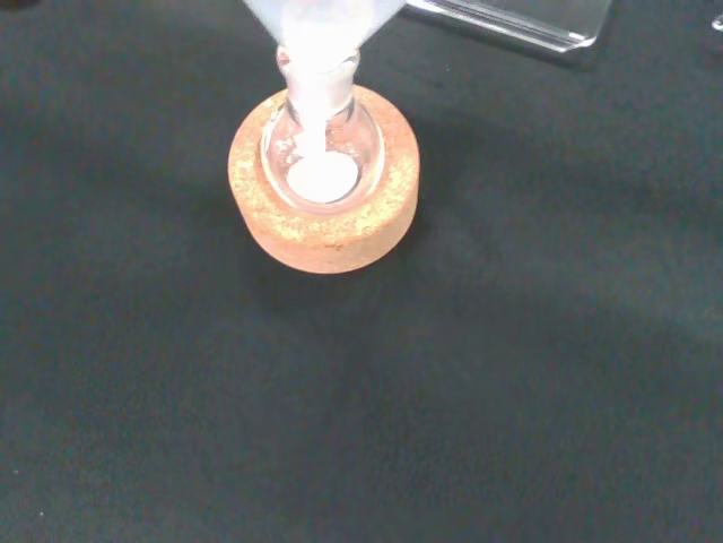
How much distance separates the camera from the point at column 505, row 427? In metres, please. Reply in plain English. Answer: From where the picture was taken, the point at column 505, row 427 is about 0.267 m away.
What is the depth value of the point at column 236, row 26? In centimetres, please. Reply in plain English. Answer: The point at column 236, row 26 is at a depth of 34.2 cm.
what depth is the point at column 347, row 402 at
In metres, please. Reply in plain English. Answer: The point at column 347, row 402 appears at a camera distance of 0.272 m.
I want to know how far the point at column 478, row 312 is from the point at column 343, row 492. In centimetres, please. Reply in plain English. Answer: The vector from the point at column 478, row 312 to the point at column 343, row 492 has a length of 8.9 cm.
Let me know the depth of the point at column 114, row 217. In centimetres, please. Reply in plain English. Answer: Relative to the camera, the point at column 114, row 217 sits at a depth of 30.4 cm.
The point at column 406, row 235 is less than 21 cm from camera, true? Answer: no
